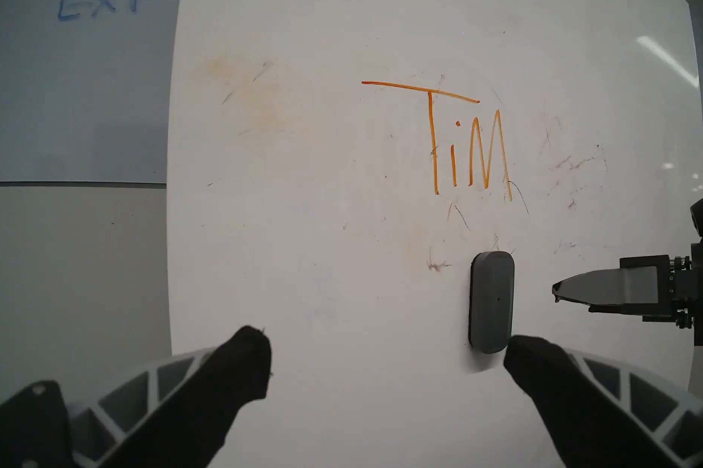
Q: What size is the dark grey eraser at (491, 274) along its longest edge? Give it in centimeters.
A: 12.5 cm.
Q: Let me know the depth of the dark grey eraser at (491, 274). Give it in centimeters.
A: 43.1 cm.
